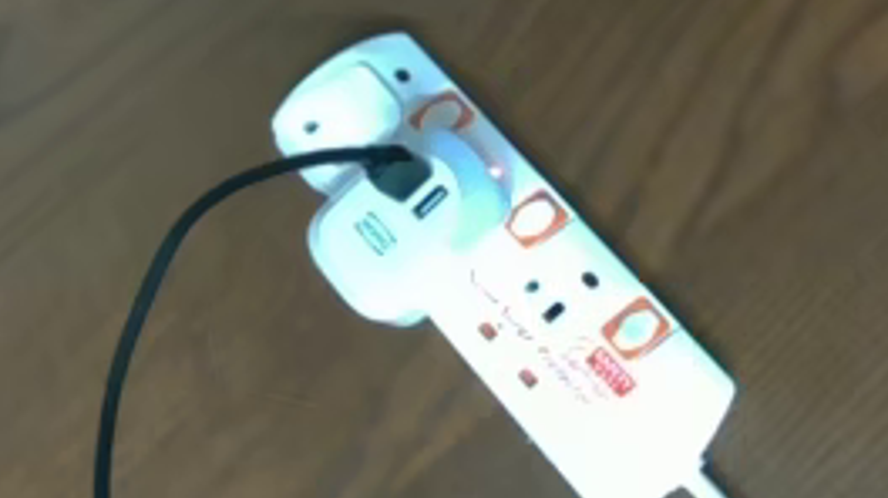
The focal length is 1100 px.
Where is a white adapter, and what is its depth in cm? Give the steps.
Location: (459, 243)
Edge pixels: (299, 85), (683, 487)
Span in pixels = √((683 - 299)² + (487 - 85)²) = 556 px
Actual span ≈ 20.8 cm
Depth = focal length · actual span / span in pixels = 1100 · 20.8 / 556 = 41.2 cm
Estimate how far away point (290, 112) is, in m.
0.433
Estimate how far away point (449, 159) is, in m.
0.379
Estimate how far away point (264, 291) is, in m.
0.453
